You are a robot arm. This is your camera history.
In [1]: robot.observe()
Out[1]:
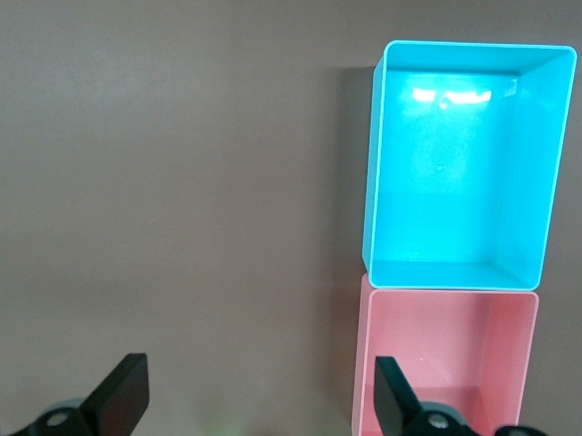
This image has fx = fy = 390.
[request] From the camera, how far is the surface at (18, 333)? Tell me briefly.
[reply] Maybe 0.638 m.
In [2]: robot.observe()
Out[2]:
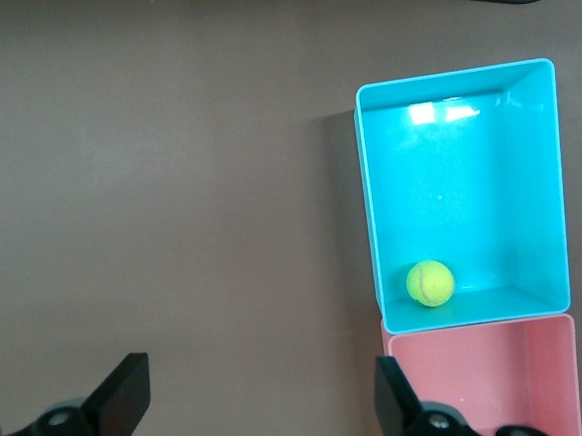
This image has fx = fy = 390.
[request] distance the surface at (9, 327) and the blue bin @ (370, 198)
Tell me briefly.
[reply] That's roughly 0.607 m.
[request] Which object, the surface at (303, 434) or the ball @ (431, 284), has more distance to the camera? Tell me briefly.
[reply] The surface at (303, 434) is the farther one.
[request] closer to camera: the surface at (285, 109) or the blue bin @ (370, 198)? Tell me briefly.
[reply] The blue bin @ (370, 198) is nearer.
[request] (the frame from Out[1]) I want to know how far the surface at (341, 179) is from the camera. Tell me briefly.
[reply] It's roughly 0.600 m from the lens.
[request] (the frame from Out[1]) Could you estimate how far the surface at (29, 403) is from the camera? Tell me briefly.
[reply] Estimated at 0.661 m.
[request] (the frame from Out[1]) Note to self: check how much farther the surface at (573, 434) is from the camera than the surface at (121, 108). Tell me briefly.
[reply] The surface at (573, 434) is 0.105 m farther back.
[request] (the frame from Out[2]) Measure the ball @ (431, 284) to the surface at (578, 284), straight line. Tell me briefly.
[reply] My estimate is 0.247 m.
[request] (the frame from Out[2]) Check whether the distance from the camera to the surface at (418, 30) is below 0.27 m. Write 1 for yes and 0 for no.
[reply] 0
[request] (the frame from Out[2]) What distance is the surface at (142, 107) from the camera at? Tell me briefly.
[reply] It's about 0.580 m away.
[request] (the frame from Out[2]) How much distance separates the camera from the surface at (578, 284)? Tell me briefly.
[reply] Roughly 0.580 m.
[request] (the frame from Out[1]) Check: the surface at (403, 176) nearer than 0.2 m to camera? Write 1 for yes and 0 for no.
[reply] 0
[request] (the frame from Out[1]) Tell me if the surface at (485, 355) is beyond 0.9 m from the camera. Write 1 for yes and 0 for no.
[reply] 0
